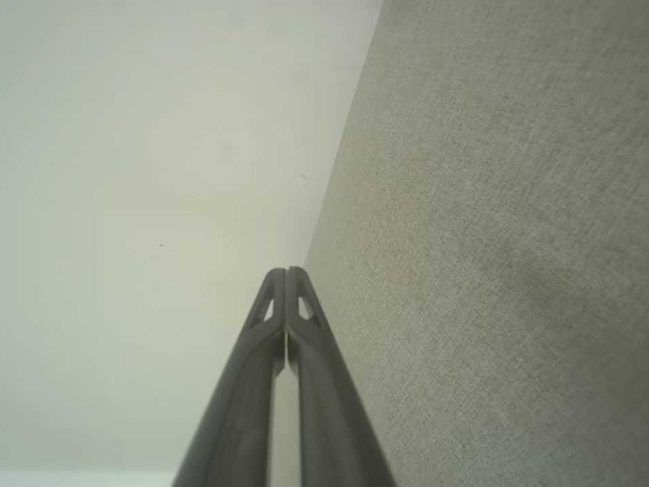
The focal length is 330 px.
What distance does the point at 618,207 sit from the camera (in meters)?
0.13

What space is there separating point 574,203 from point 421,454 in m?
0.15

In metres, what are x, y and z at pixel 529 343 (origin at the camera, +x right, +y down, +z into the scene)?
(0.088, 0.043, 0.144)

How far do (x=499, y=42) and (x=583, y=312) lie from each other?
157 mm

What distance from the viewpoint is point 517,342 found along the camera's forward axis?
0.15 m

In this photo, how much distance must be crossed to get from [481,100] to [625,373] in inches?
6.19

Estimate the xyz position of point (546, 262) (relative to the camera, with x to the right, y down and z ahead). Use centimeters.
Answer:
(9.4, 0.8, 14.6)

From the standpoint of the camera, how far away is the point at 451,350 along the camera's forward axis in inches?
7.22

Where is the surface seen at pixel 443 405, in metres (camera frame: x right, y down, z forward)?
(0.066, 0.089, 0.180)

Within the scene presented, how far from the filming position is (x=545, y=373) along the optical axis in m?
0.14

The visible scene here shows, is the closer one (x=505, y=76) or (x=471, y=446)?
(x=471, y=446)

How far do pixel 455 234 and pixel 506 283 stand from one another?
0.152 ft

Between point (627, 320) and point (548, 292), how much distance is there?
0.03 meters

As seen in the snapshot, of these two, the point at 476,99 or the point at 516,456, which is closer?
the point at 516,456

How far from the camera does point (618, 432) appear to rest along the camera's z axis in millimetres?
110

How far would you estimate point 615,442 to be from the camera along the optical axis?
0.361ft

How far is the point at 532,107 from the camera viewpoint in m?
0.17

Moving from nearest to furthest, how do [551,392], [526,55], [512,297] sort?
[551,392] → [512,297] → [526,55]

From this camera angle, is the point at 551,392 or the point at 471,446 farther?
the point at 471,446

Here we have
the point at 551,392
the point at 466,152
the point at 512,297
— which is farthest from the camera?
the point at 466,152

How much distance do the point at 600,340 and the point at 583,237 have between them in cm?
3.9

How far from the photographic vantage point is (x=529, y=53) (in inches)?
7.00

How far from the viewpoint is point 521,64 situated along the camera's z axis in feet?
0.60
